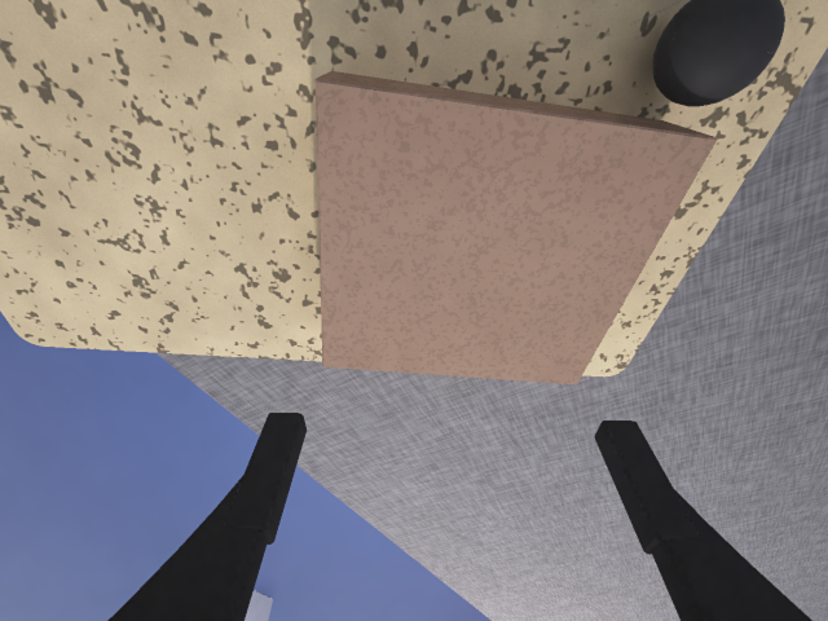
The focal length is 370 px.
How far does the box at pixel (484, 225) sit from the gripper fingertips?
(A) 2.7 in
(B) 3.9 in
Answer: (B)
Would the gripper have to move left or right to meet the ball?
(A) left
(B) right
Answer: (B)
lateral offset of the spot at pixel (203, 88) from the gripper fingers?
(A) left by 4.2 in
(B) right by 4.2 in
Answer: (A)
